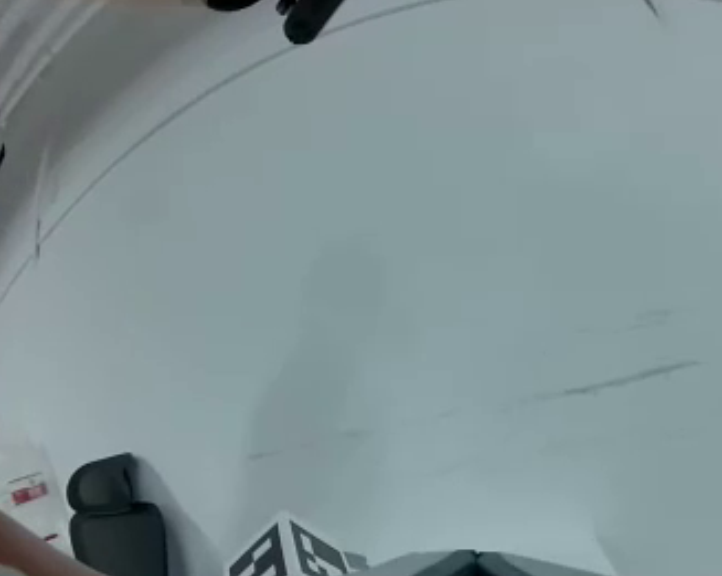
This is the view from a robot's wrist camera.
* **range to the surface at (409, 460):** 0.603 meters.
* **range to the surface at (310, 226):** 0.807 meters.
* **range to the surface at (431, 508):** 0.562 meters.
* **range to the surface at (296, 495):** 0.690 meters.
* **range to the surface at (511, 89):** 0.704 meters.
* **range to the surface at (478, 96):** 0.728 meters.
